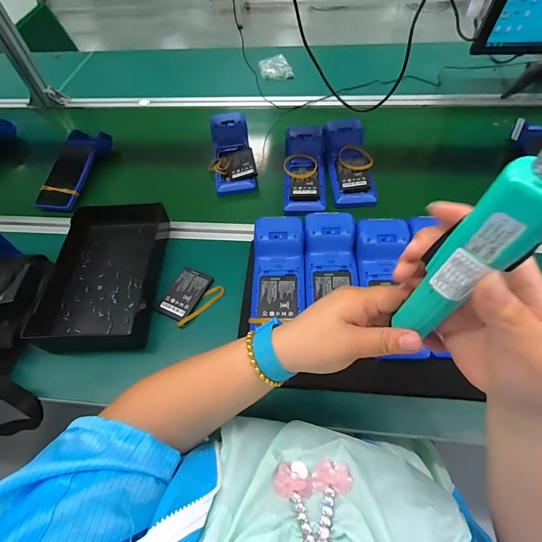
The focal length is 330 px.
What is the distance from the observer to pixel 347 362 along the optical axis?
11.23 inches

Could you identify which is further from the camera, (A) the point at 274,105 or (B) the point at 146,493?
(A) the point at 274,105

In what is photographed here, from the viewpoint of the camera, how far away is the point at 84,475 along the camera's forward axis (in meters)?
0.278

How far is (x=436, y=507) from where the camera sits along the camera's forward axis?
0.933ft

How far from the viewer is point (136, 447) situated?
0.299 metres

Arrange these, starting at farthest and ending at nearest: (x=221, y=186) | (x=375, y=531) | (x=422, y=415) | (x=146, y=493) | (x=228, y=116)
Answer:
(x=228, y=116), (x=221, y=186), (x=422, y=415), (x=146, y=493), (x=375, y=531)

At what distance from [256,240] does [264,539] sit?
380mm

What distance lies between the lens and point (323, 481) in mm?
310

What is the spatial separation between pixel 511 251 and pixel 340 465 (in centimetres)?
25.5

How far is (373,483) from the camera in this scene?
12.11 inches

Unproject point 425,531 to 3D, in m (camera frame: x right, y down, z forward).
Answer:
(0.121, 0.204, 0.261)

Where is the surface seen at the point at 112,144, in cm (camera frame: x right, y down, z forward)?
(-36.8, -29.5, 77.5)

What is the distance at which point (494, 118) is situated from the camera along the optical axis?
0.741m

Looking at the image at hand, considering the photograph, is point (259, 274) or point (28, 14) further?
point (28, 14)

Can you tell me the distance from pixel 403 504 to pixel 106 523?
239mm

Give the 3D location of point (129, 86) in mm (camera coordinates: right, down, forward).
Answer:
(-464, -606, 1096)

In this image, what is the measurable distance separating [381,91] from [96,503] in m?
0.951

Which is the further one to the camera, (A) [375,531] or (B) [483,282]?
(A) [375,531]

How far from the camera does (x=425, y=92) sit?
2.733ft

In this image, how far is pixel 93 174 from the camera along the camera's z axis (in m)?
0.722

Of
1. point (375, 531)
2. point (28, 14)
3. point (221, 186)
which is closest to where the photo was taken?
point (375, 531)

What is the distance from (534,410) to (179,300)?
17.78 inches

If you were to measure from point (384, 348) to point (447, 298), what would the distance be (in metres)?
0.069
